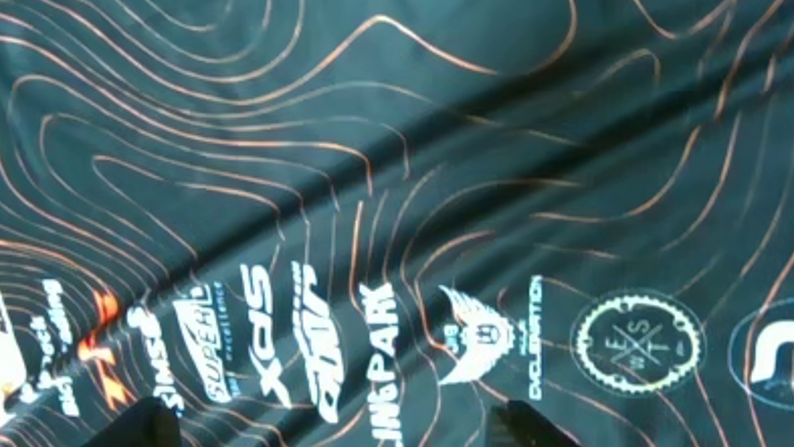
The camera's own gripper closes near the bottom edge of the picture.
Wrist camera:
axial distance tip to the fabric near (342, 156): 16 cm
